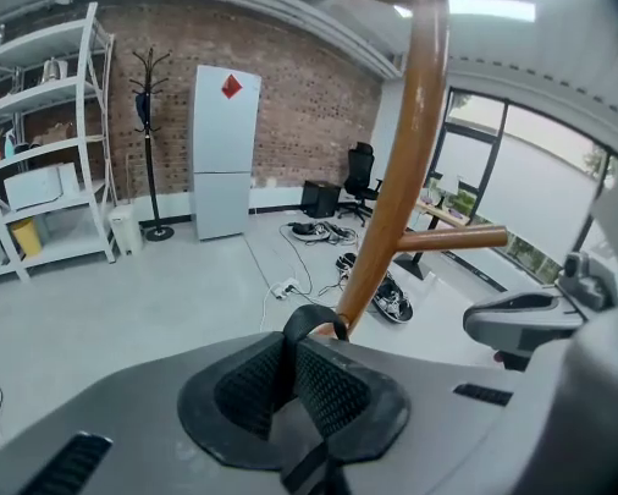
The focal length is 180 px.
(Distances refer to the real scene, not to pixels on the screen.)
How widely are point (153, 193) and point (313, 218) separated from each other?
6.512ft

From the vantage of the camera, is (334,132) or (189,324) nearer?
(189,324)

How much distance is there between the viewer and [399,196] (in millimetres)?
132

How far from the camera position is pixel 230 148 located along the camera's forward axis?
4.182 ft

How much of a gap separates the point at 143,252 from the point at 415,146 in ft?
6.160

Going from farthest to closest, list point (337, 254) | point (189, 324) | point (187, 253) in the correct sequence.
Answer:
point (337, 254) → point (187, 253) → point (189, 324)

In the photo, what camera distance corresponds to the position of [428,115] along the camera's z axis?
0.333 feet

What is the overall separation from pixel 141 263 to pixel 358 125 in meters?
3.440

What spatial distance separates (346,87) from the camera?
219.1 cm

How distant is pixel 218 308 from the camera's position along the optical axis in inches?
40.47

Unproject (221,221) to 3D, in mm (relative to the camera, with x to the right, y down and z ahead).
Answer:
(-803, -240, 1571)

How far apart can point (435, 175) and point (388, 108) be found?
139.3cm

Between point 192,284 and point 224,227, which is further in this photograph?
point 224,227

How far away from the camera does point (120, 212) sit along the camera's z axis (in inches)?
38.80

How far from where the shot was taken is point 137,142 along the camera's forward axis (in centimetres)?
111.4

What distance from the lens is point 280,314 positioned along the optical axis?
1117mm

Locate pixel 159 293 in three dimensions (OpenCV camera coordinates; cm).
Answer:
(-98.1, 31.8, 96.7)

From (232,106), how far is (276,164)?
3.693 feet

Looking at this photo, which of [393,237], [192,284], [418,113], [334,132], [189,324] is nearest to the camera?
[418,113]

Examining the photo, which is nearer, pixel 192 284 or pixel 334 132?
pixel 192 284

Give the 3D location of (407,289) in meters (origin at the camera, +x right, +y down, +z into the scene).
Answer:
(0.933, 0.389, 1.655)

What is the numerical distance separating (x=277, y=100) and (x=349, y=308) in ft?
7.886

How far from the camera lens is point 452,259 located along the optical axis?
2.506 m
